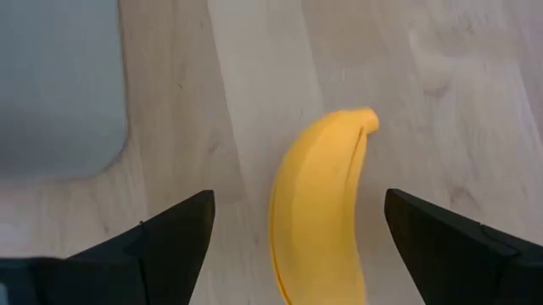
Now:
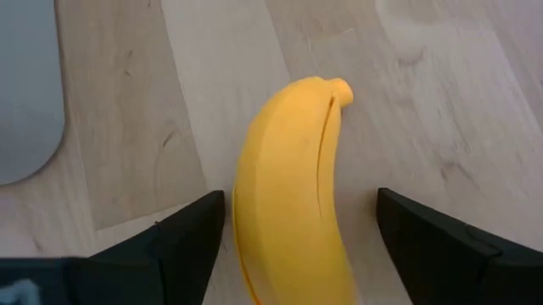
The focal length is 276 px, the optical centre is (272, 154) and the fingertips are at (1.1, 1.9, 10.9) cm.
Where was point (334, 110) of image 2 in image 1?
[362, 139]
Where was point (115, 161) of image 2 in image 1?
[168, 164]
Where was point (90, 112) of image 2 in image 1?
[148, 120]
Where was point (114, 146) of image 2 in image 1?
[167, 151]
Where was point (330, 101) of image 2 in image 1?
[359, 132]
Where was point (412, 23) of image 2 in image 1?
[442, 56]
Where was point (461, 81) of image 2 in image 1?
[479, 115]
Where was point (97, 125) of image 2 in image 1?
[154, 131]
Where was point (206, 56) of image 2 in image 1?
[250, 75]
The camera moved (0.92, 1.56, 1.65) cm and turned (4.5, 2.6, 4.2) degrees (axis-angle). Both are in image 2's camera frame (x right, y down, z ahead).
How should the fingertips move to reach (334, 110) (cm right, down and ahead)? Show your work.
In image 1: (362, 139)
Lens distortion: small
With the camera's turn undone = (362, 139) rotated by (-4.5, -2.6, -4.2) degrees = (348, 155)
Shift in y = 155 - 110 = 45 px
Pixels from centre = 155 - 154 = 1 px
Depth = (focal length × move down - pixels from centre × move ahead) / shift = (276 × 1.56 - 1 × 1.65) / 45 = (430.56 - 1.65) / 45 = 428.91 / 45 = 9.5 cm
Right of the camera = (x - centre x) × depth / focal length = (334 - 272) × 9.5 / 276 = 2.1 cm
Down from the camera = (y - centre y) × depth / focal length = (110 - 154) × 9.5 / 276 = -1.5 cm
From the fingertips = (right, down, depth) - fingertips = (2.1, -1.5, 9.5) - (1.1, 1.9, 10.9) = (1.0, -3.4, -1.4) cm
Would closing now pinch that exact spot? no
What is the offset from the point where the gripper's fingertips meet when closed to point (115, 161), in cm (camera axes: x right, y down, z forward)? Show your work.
In image 1: (168, 164)
Lens distortion: small
With the camera's turn undone = (168, 164) rotated by (-4.5, -2.6, -4.2) degrees = (154, 194)
Shift in x = 154 - 115 = 39 px
Pixels from centre = 154 - 272 = -118 px
Depth = (focal length × move right - pixels from centre × move ahead) / shift = (276 × 0.92 - (-118) × 1.65) / 39 = (253.92 - (-194.7)) / 39 = 448.62 / 39 = 11.5 cm
Right of the camera = (x - centre x) × depth / focal length = (115 - 272) × 11.5 / 276 = -6.5 cm
Down from the camera = (y - centre y) × depth / focal length = (161 - 154) × 11.5 / 276 = 0.3 cm
From the fingertips = (right, down, depth) - fingertips = (-6.5, 0.3, 11.5) - (1.1, 1.9, 10.9) = (-7.6, -1.6, 0.6) cm
Would closing now pinch that exact spot? no
